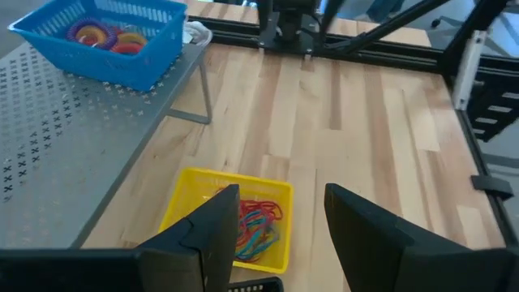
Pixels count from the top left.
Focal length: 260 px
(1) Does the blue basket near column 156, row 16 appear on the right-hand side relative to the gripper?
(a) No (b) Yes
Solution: a
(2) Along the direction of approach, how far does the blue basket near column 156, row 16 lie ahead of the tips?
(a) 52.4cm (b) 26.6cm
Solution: b
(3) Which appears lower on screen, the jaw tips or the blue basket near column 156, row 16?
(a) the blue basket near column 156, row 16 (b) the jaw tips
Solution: b
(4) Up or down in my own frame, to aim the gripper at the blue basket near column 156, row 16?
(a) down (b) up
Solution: b
